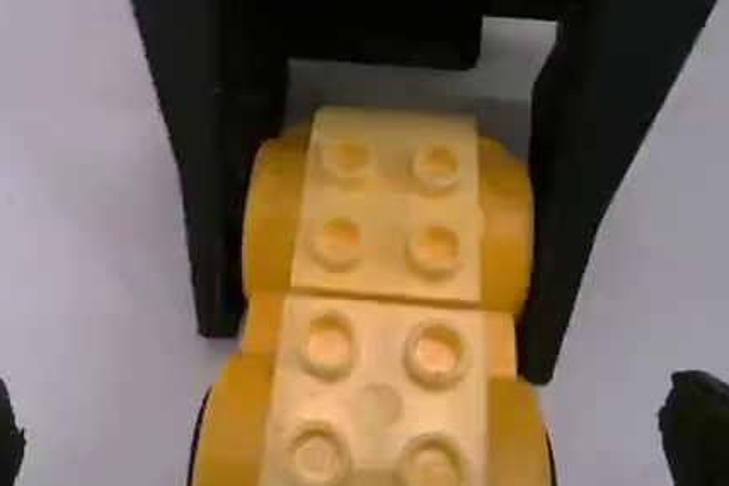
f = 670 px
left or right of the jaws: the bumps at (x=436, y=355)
Right
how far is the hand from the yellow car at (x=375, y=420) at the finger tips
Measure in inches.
0.4 in
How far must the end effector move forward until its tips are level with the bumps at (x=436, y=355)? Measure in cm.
1.4 cm
